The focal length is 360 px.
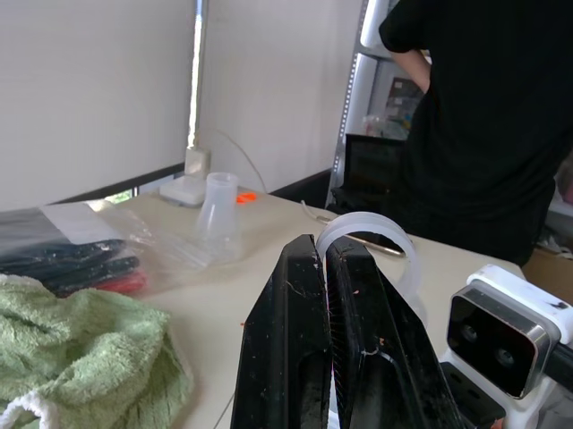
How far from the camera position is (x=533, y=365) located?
0.475 ft

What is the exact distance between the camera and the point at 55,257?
1.218 ft

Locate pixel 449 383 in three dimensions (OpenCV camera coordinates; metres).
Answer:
(0.086, 0.088, 0.184)

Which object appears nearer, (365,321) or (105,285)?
(365,321)

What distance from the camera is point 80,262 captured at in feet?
1.270

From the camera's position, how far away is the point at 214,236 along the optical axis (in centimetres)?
54.0

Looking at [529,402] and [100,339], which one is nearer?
[529,402]

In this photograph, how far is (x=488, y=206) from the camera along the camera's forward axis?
0.836 metres

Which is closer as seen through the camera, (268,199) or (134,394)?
(134,394)

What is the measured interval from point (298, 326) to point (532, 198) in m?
0.972

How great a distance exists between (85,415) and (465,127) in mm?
888

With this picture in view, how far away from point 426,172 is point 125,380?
0.793 metres

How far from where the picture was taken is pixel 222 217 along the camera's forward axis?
0.541 m

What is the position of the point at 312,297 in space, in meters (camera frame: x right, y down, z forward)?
(0.005, 0.015, 0.067)

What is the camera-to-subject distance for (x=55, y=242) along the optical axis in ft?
1.273

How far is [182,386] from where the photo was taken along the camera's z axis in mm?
321

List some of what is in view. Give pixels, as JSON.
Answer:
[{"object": "person", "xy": [483, 115]}]

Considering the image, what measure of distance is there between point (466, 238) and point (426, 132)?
0.281m
